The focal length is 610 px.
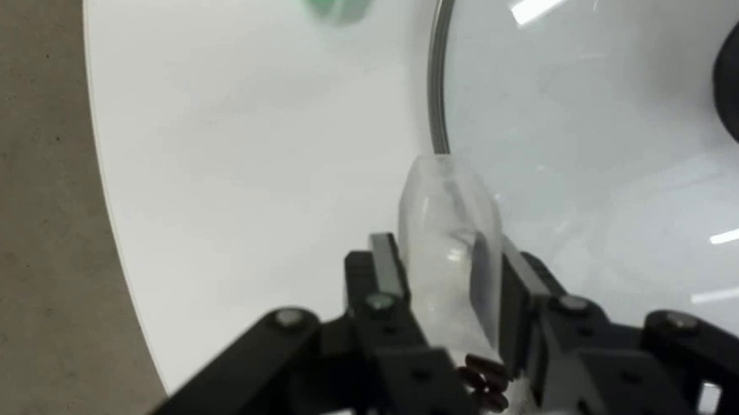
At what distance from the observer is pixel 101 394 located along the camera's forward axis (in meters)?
1.13

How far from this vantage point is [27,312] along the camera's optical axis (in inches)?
43.54

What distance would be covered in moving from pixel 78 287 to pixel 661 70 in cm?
107.8

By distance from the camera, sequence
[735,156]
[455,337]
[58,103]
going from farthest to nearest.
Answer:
[58,103] > [735,156] > [455,337]

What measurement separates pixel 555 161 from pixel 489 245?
4.12 inches

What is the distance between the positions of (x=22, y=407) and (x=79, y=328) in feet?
0.73

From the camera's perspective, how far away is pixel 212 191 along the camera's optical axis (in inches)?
10.86

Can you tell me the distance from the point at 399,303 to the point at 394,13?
157mm

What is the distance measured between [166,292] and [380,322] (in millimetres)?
197

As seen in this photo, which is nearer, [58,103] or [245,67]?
[245,67]

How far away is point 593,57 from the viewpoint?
0.25m

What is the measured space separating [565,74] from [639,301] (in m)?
0.10

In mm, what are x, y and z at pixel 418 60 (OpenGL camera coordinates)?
(20, 61, -255)

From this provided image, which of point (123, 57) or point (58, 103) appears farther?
point (58, 103)

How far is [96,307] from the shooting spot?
1.09 metres

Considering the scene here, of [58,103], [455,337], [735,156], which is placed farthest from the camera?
[58,103]

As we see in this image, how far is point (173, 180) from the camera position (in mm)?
276

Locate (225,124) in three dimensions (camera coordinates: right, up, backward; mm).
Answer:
(-64, 37, -268)

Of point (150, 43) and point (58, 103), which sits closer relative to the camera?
point (150, 43)

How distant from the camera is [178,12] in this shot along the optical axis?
0.847 feet

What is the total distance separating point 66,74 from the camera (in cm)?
100.3

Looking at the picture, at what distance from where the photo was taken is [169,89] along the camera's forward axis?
26.6 cm

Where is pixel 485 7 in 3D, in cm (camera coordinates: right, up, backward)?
(4.5, 7.9, -24.6)
